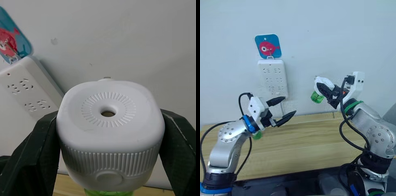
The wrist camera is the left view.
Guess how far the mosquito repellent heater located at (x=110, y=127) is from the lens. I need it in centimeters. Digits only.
7.8
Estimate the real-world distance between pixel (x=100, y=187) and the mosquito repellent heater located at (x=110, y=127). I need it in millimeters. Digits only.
33
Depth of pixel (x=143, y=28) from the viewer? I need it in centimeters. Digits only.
17.4
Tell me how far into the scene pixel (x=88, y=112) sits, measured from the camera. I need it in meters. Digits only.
0.087
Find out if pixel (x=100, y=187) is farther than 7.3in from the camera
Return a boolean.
false
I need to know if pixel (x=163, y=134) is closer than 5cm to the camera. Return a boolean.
false
